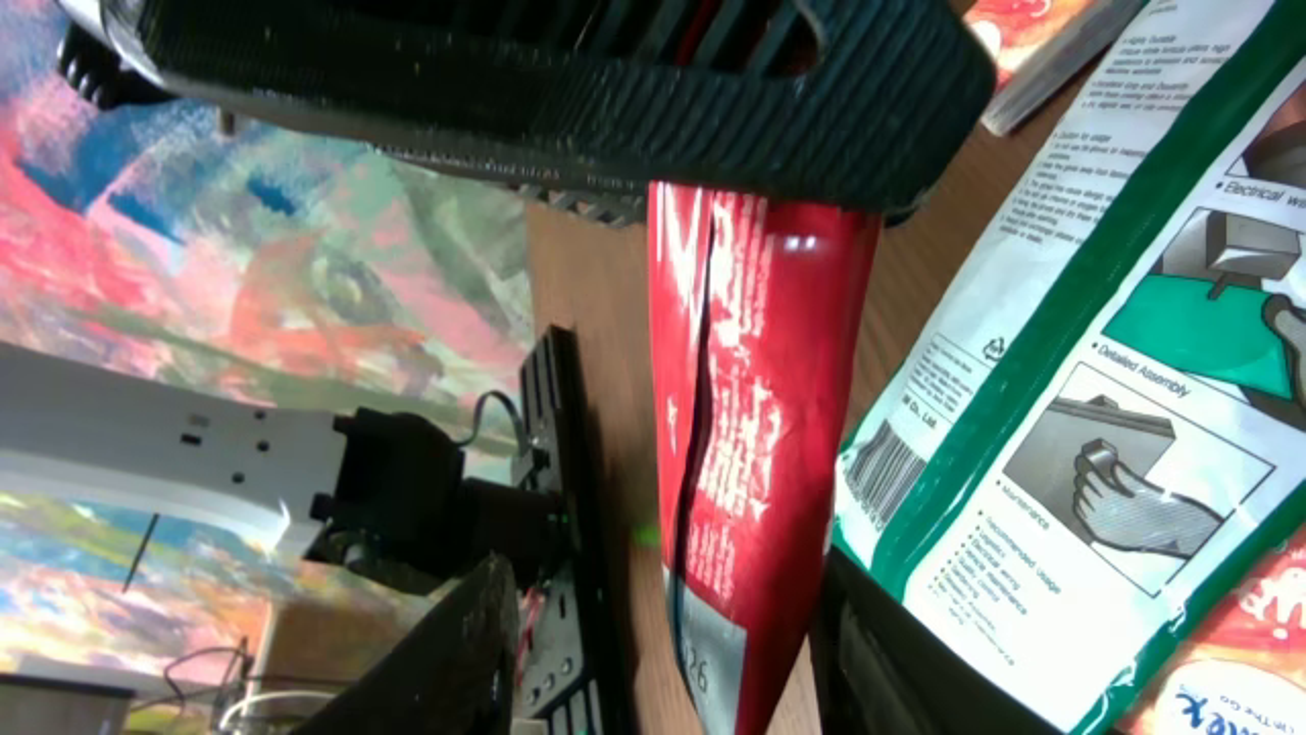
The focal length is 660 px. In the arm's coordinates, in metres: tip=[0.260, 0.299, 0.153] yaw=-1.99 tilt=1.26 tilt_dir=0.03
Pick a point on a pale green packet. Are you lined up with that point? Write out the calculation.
Pale green packet: pixel (1098, 409)
Spot straight below the gripper: (1074, 693)
Error right in the image ≈ 0.030 m
Error up in the image ≈ 0.064 m
Image right, in the arm's axes = (cos(yaw), sin(yaw)) = (cos(-1.99), sin(-1.99)) = (-0.407, -0.913)
Image up, in the arm's axes = (-sin(yaw), cos(yaw)) = (0.913, -0.407)
Move = error right · image right + error up · image up = 0.030 · (-0.407, -0.913) + 0.064 · (0.913, -0.407) = (0.046, -0.053) m
Goal = tip + move = (0.260, 0.299) + (0.046, -0.053) = (0.306, 0.246) m
Length of the move = √(0.046² + (-0.053)²) = 0.070 m
Lined up (within 0.02 m)? 0.070 ≥ 0.02, so no
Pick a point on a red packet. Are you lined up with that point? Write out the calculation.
Red packet: pixel (760, 264)
Spot straight below the gripper: (1074, 693)
Error right in the image ≈ 0.047 m (measured parallel to the ground, though from here the point appears left of the landing spot)
Error up in the image ≈ 0.021 m
Image right, in the arm's axes = (cos(yaw), sin(yaw)) = (cos(-1.99), sin(-1.99)) = (-0.407, -0.913)
Image up, in the arm's axes = (-sin(yaw), cos(yaw)) = (0.913, -0.407)
Move = error right · image right + error up · image up = 0.047 · (-0.407, -0.913) + 0.021 · (0.913, -0.407) = (0.000, -0.051) m
Goal = tip + move = (0.260, 0.299) + (0.000, -0.051) = (0.260, 0.248) m
Length of the move = √(0.000² + (-0.051)²) = 0.051 m
Lined up (within 0.02 m)? 0.051 ≥ 0.02, so no
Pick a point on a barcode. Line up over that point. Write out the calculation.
Barcode: pixel (886, 468)
Spot straight below the gripper: (1074, 693)
Error right in the image ≈ -0.043 m
Error up in the image ≈ 0.078 m
Image right, in the arm's axes = (cos(yaw), sin(yaw)) = (cos(-1.99), sin(-1.99)) = (-0.407, -0.913)
Image up, in the arm's axes = (-sin(yaw), cos(yaw)) = (0.913, -0.407)
Move = error right · image right + error up · image up = -0.043 · (-0.407, -0.913) + 0.078 · (0.913, -0.407) = (0.089, 0.008) m
Goal = tip + move = (0.260, 0.299) + (0.089, 0.008) = (0.349, 0.307) m
Length of the move = √(0.089² + 0.008²) = 0.089 m
Lined up before the move (within 0.02 m)? 0.089 ≥ 0.02, so no
